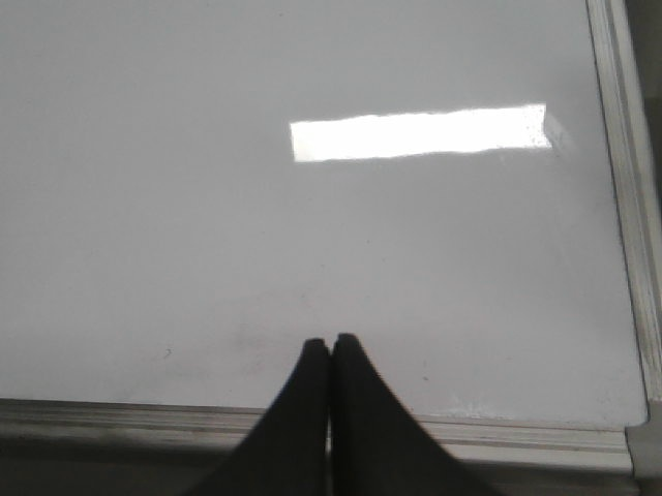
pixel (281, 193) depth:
11.0 inches.
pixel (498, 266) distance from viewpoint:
10.0 inches.
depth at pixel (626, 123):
10.4 inches.
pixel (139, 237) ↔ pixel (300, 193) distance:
3.7 inches.
